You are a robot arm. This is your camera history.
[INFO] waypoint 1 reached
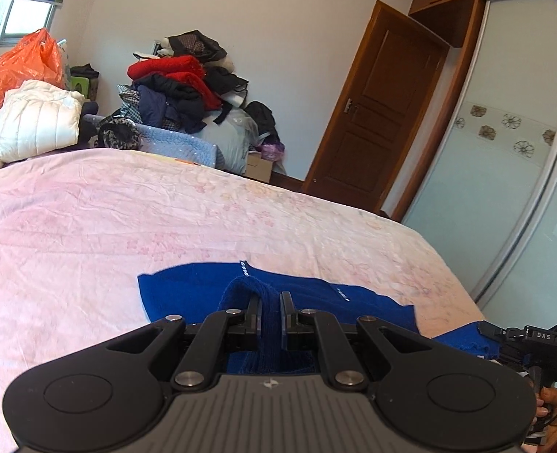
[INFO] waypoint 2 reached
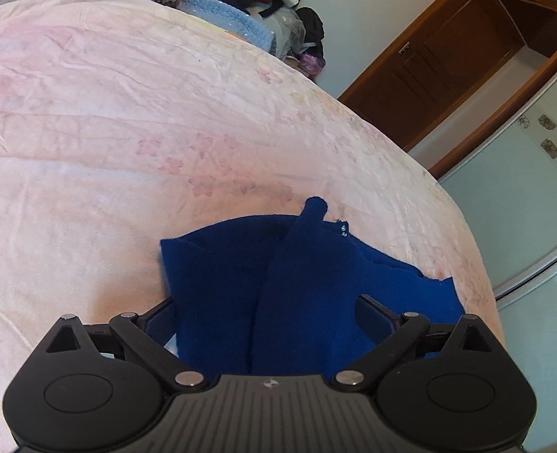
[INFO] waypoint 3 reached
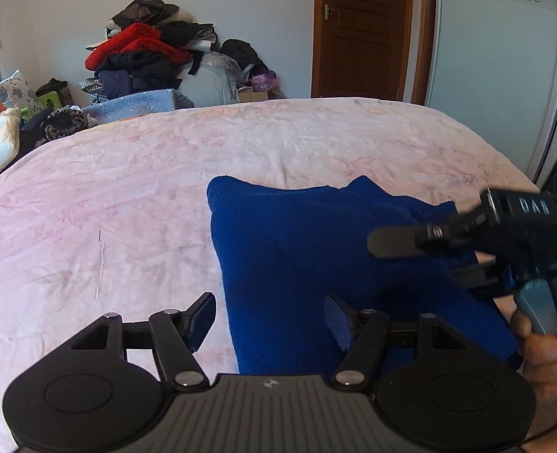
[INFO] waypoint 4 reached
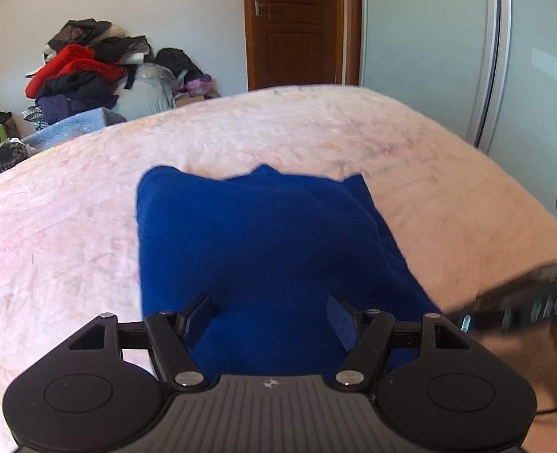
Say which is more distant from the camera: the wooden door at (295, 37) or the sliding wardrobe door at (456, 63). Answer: wooden door
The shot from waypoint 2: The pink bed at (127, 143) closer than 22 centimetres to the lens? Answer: yes
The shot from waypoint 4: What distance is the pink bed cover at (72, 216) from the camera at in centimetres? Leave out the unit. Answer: 30
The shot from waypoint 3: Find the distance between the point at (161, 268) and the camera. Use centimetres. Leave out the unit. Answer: 24
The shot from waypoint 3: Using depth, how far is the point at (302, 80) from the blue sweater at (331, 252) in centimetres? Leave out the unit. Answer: 238
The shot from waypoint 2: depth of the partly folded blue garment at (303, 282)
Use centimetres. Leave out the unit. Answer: 19
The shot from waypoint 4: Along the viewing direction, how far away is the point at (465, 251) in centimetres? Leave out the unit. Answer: 25
